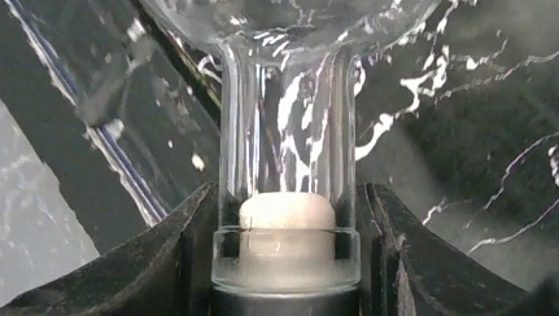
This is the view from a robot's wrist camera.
Which is the closer of the two, the spot at pixel column 162, row 51 or the spot at pixel column 90, row 220?

spot at pixel column 162, row 51

For my depth test, please say which of the spot at pixel column 391, row 174 and the spot at pixel column 130, row 126 is the farther object.

spot at pixel column 130, row 126

Would the spot at pixel column 289, row 289 be farther from the viewpoint than the spot at pixel column 153, row 178? True or false?

False

Is the spot at pixel column 121, row 86 out past 20 centimetres from the camera? True or false?

True

